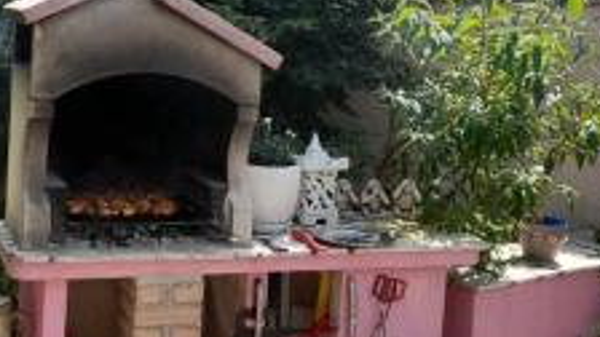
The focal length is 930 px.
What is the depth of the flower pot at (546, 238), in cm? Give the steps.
Opposite edges: (544, 217), (544, 265)
Actual size: about 29.3 cm
Size in the image = 265 - 217 = 48 px
Distance = focal length * actual size / size in the image = 930 * 29.3 / 48 = 567.7 cm
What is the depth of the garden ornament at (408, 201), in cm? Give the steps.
Opposite edges: (407, 177), (407, 220)
Actual size: about 25.7 cm
Size in the image = 220 - 177 = 43 px
Distance = focal length * actual size / size in the image = 930 * 25.7 / 43 = 555.8 cm
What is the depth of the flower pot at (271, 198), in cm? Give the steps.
Opposite edges: (274, 165), (274, 233)
Actual size: about 36.2 cm
Size in the image = 233 - 165 = 68 px
Distance = focal length * actual size / size in the image = 930 * 36.2 / 68 = 495.1 cm
